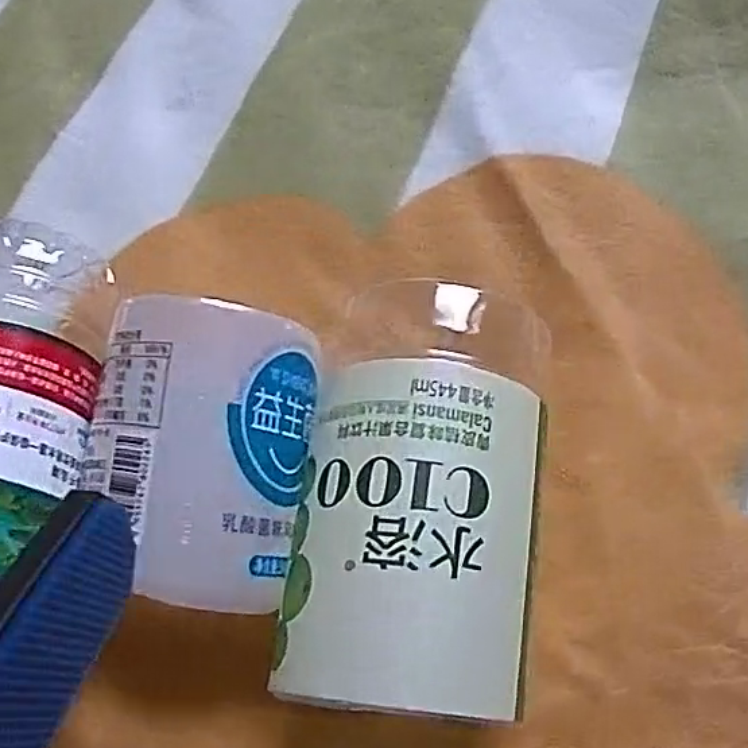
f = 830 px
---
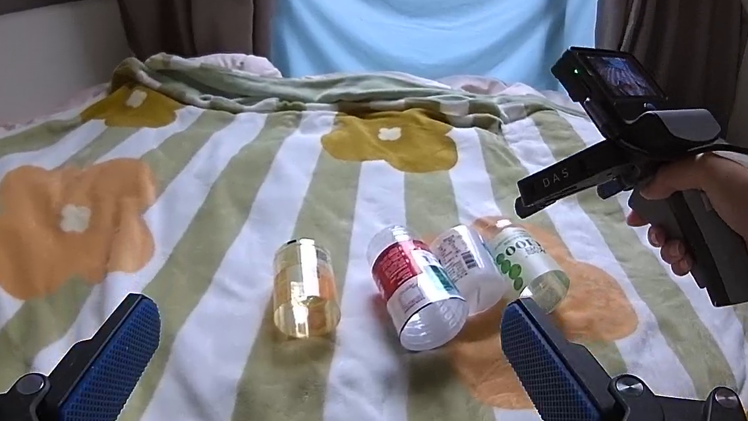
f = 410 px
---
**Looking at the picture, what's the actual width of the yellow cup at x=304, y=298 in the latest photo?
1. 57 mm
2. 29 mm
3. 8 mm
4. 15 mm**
1

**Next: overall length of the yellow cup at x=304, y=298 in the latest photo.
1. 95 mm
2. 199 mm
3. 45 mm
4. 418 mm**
1

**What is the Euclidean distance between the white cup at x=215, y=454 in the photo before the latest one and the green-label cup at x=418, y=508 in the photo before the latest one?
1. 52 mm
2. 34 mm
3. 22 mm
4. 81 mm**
1

